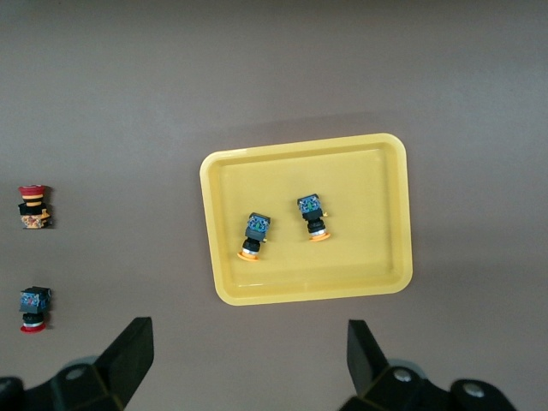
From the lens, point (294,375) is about 24.0 inches away.
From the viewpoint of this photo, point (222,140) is 22.2 inches away.
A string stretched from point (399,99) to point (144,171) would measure 17.7 inches.
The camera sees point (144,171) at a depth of 22.8 inches.
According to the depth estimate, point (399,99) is 21.1 inches from the camera.
